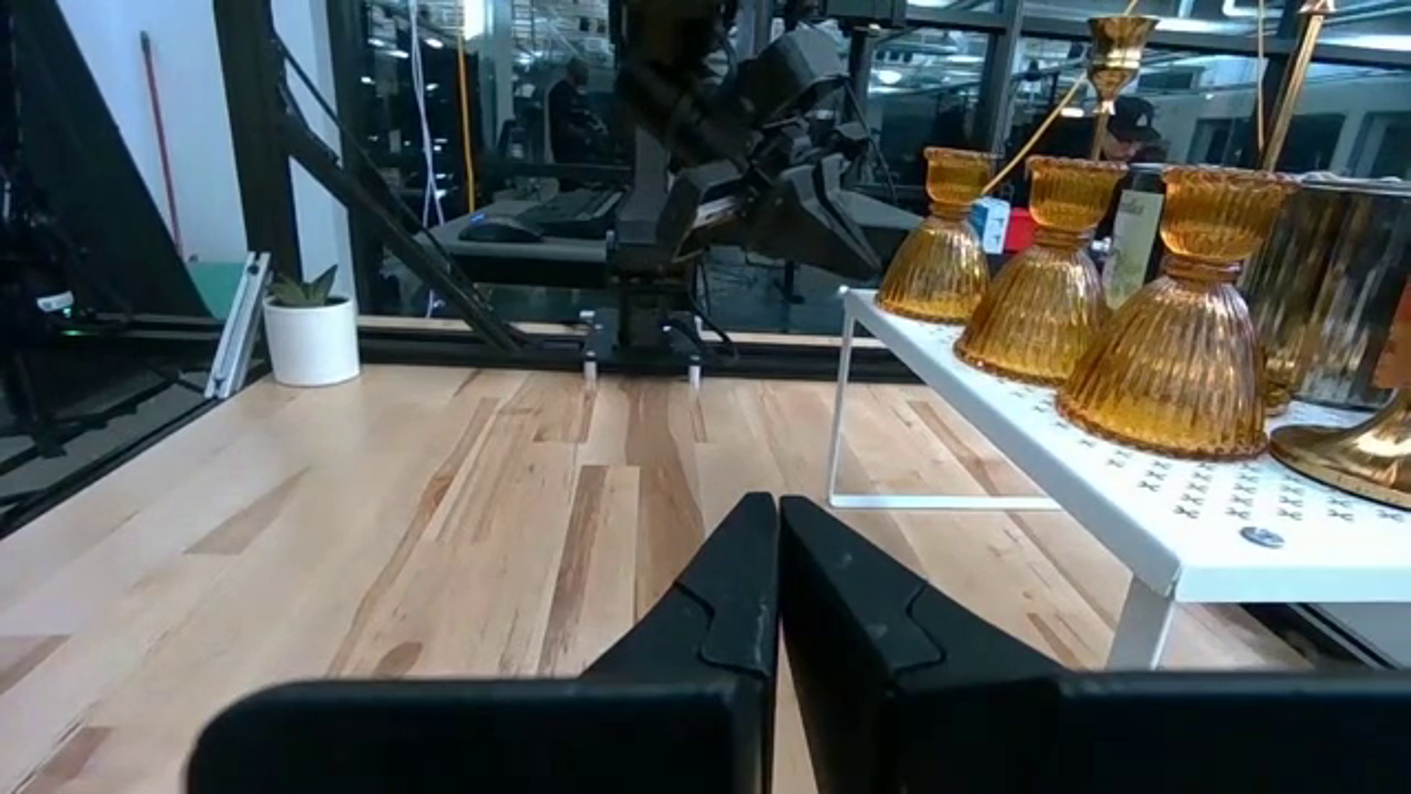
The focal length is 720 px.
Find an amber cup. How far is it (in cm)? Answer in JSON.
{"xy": [938, 274], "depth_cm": 39.1}
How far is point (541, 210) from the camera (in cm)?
127.8
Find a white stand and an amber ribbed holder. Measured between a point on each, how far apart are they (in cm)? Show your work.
White stand: at (1006, 506), depth ~ 52.3 cm
Amber ribbed holder: at (1162, 389), depth ~ 23.4 cm
Difference across the image ~ 10.3 cm
Depth difference = 52.3 - 23.4 = 28.9 cm
Straight-line distance = sqrt(difference across the image**2 + depth difference**2) = sqrt(10.3**2 + 28.9**2) = 30.7 cm
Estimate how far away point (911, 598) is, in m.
0.071
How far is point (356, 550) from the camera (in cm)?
41.7
